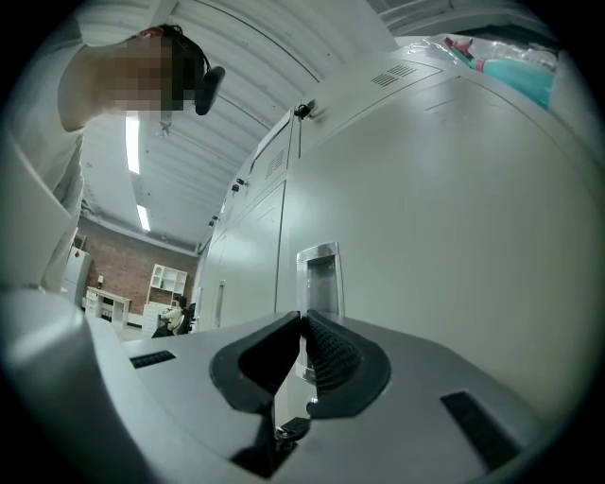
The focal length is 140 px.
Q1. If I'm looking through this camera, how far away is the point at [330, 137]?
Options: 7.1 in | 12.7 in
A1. 7.1 in

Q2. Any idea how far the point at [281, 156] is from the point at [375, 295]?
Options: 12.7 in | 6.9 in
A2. 12.7 in

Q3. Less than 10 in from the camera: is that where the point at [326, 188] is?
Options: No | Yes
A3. Yes

